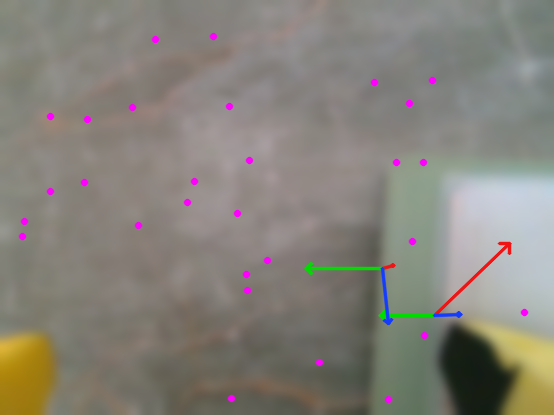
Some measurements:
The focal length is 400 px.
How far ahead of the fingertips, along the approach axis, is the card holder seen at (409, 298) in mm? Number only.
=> 14
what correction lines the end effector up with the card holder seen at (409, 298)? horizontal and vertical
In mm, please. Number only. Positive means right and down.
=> (43, -2)
